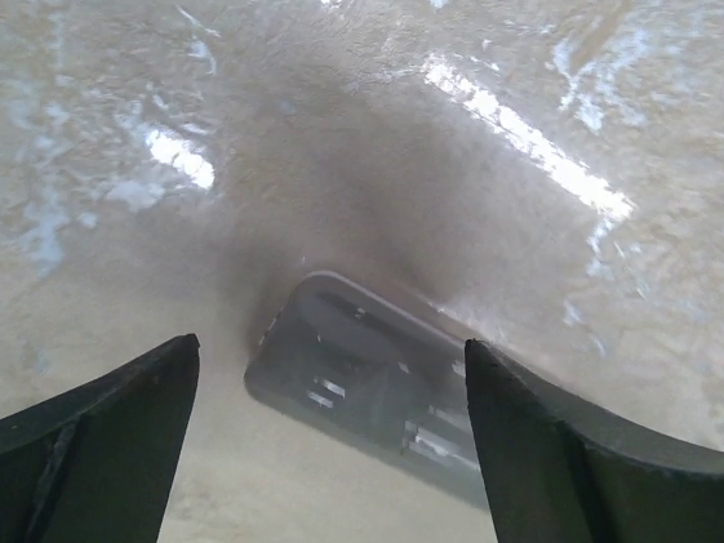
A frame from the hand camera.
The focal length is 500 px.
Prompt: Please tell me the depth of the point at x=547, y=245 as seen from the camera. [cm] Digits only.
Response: 16.0

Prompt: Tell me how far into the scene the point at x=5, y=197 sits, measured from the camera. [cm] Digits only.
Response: 15.1

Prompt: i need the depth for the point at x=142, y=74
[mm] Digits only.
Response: 138

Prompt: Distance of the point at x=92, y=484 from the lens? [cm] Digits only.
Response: 8.7

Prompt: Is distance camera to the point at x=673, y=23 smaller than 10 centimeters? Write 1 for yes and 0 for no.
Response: 0

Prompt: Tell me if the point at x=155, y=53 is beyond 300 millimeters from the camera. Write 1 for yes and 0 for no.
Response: 0

